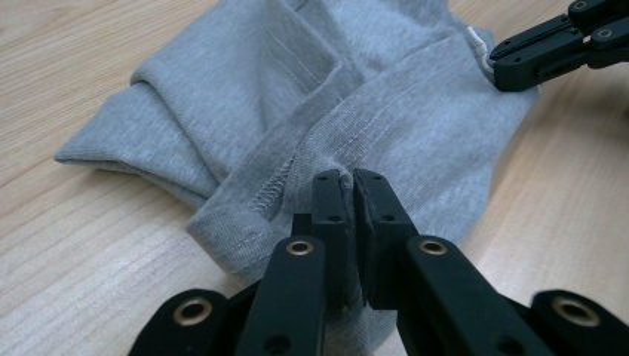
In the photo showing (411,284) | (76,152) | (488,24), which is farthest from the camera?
(488,24)

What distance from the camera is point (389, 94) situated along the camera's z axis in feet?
0.484

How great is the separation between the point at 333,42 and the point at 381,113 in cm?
4.8

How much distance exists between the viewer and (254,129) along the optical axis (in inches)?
5.46

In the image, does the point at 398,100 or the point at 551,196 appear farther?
the point at 551,196

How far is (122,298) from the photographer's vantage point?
120mm

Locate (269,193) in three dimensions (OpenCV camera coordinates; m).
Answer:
(-0.016, 0.005, 0.113)

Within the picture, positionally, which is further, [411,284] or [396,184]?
[396,184]

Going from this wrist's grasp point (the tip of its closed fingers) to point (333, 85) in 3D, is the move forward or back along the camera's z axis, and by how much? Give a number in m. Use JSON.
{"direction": "forward", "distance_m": 0.020}

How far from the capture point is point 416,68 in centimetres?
16.3

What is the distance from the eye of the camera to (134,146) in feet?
0.404

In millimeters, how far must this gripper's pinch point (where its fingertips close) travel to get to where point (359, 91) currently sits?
53

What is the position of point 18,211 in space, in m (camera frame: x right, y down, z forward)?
(-0.121, 0.013, 0.131)

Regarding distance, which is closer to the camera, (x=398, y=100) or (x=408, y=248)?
(x=408, y=248)

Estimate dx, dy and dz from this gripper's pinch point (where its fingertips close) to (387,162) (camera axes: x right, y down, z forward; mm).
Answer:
(20, -14, 17)

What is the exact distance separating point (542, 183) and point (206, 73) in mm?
192

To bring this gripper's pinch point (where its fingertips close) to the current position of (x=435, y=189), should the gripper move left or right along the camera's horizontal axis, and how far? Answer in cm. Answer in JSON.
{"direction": "right", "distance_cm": 4.0}

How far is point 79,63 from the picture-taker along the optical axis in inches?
6.92

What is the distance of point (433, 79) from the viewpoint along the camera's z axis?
0.166 metres

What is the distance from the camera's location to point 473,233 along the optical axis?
15.7cm

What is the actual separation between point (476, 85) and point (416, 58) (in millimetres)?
42

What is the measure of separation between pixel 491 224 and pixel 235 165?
0.129 m

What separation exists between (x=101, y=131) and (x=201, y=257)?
64mm

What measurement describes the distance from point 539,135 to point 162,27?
9.72 inches

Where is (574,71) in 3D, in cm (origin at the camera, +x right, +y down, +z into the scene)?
(20.0, -8.2, 24.6)

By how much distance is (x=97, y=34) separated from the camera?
0.189 m

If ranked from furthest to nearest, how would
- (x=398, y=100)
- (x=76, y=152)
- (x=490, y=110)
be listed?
(x=490, y=110)
(x=398, y=100)
(x=76, y=152)
